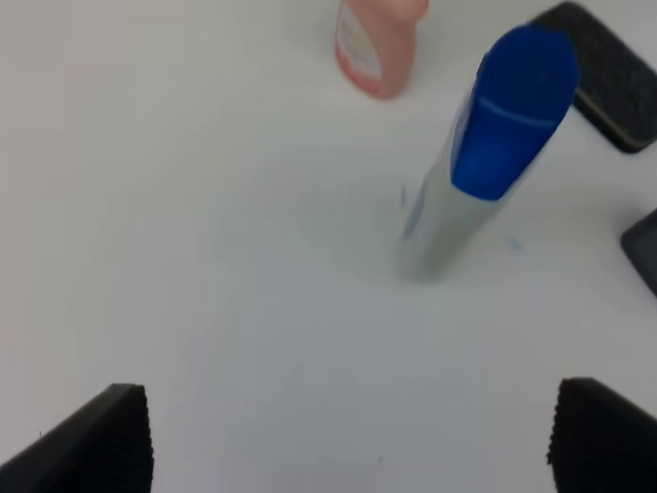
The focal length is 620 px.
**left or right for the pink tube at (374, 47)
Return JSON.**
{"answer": "right"}

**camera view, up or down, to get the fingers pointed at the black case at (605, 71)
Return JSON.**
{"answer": "up"}

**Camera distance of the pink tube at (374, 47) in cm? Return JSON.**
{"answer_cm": 35.2}

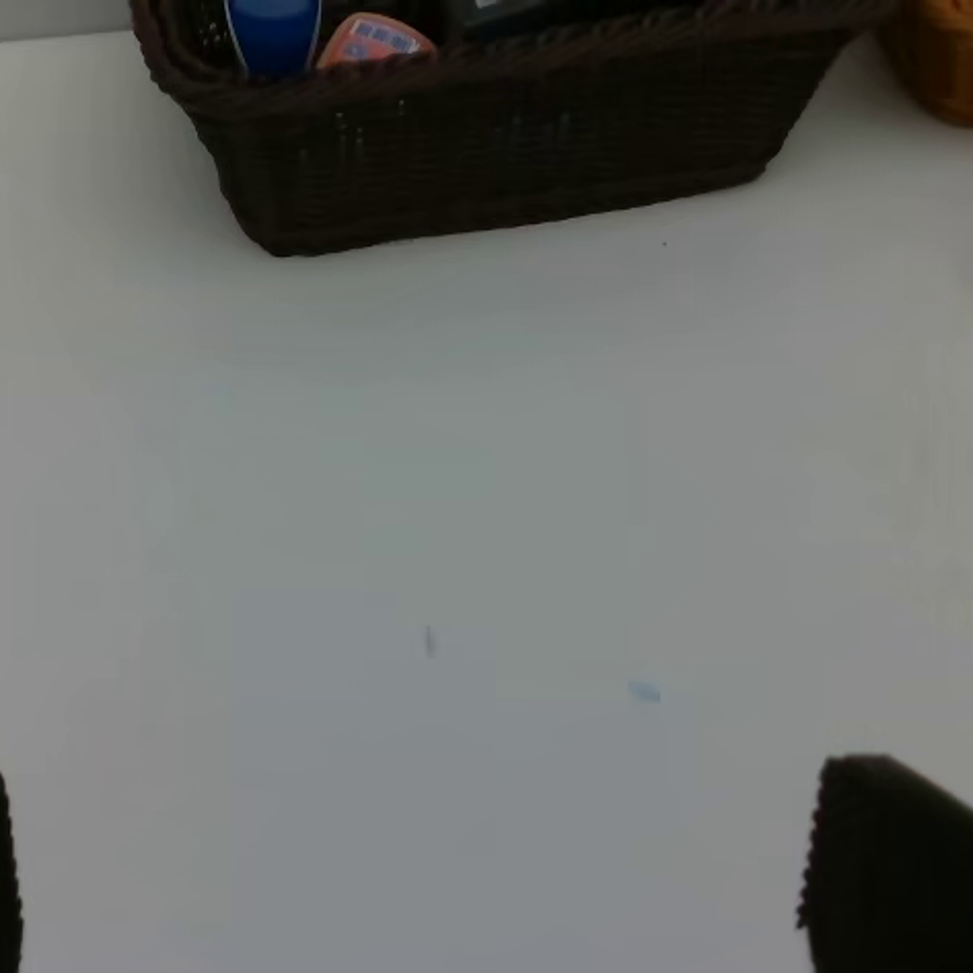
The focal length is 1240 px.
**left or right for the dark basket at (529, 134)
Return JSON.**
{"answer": "right"}

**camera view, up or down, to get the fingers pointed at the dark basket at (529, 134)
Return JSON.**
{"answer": "up"}

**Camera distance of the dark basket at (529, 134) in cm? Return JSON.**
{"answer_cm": 46.2}

